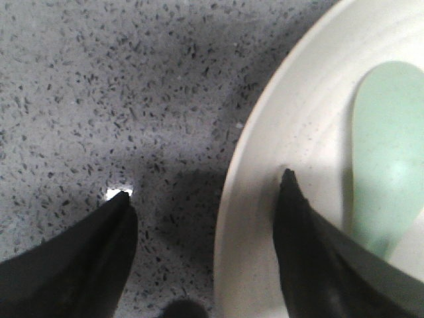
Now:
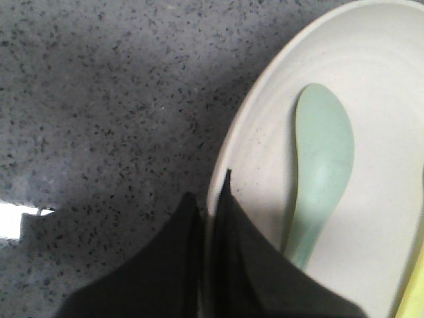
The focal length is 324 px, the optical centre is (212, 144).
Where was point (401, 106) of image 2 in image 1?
out of view
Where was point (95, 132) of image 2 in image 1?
[76, 81]
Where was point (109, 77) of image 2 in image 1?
[78, 11]
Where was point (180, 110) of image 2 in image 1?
[169, 32]
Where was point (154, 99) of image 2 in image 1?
[135, 26]
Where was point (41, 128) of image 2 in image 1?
[19, 88]
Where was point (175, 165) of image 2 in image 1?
[177, 101]
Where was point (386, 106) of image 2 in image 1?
out of view
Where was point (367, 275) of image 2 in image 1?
out of view
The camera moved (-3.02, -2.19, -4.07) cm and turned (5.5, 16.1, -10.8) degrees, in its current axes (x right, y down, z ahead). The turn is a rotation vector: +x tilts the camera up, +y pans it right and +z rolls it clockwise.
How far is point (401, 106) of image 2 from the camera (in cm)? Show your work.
Same point in image 1: out of view, so can't triangulate
Depth by eye: about 20.0 cm
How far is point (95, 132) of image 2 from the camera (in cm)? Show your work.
Same point in image 1: (76, 81)
Lens distortion: small
Corrected for the turn = (76, 81) rotated by (-5.5, -16.1, 10.8) degrees = (-29, 67)
Disparity in x = -29 - 95 = -124 px
Pixels from centre = -29 - 212 = -241 px
Depth = (focal length * move right - pixels from centre * move ahead) / disparity = (324 * (-3.02) - (-241) * (-4.07)) / (-124) = (-978.48 - 980.87) / (-124) = -1959.35 / (-124) = 15.8 cm
